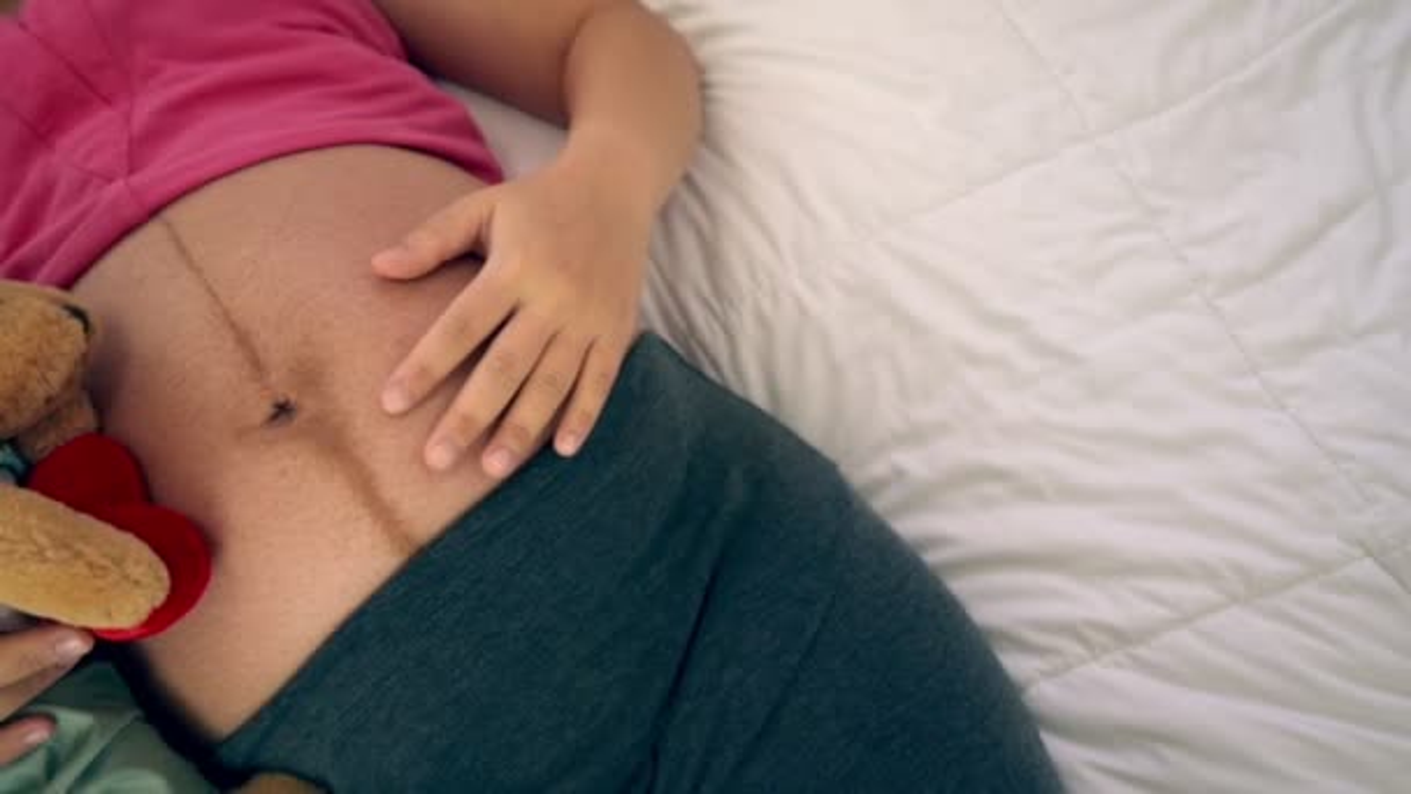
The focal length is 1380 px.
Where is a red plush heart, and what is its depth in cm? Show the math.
Position in the image: (133, 514)
Endpoints: (66, 444), (193, 604)
Apparent size = √((193 − 66)² + (604 − 444)²) = 204 px
True size ≈ 10.0 cm
Distance from the camera = focal length × true size ÷ apparent size = 1380 × 10.0 ÷ 204 = 67.6 cm
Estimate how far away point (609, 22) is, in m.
0.884
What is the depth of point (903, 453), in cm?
85.7
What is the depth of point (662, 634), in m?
0.717
